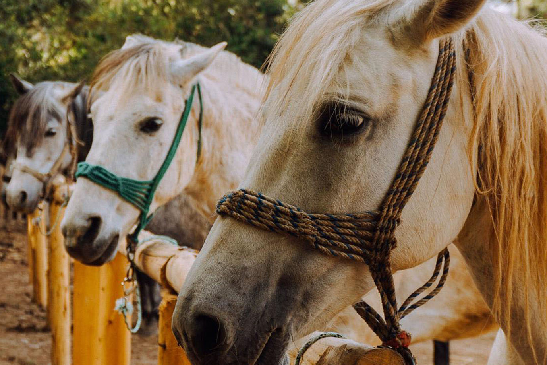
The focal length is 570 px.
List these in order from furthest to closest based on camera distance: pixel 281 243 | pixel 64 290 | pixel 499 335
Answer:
pixel 64 290
pixel 499 335
pixel 281 243

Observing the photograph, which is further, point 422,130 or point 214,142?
point 214,142

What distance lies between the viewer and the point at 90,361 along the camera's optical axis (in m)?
3.16

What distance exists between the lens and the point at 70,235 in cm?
270

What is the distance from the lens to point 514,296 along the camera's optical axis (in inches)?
54.2

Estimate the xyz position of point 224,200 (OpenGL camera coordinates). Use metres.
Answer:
(-0.11, -0.04, -1.25)

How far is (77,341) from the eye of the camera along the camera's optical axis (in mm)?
3279

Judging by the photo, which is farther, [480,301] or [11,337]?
[11,337]

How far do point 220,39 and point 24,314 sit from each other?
7781mm

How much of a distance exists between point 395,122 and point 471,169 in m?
0.22

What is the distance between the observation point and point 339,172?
1.20m

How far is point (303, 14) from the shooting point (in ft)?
4.63

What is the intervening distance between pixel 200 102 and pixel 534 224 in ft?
7.12

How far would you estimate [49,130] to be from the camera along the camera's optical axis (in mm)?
5428

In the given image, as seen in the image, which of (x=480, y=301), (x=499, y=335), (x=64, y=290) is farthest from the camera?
(x=64, y=290)

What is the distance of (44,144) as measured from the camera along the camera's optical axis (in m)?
5.43

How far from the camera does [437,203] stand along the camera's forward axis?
1.25 metres

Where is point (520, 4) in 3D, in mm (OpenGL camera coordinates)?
(6024, 4323, -13937)

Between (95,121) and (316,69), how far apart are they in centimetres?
213

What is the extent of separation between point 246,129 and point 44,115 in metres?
2.89

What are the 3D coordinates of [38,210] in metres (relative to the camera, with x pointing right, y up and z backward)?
(-2.44, -0.29, -5.89)

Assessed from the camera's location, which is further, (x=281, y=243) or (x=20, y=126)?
(x=20, y=126)

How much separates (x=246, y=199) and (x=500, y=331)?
1.03 m
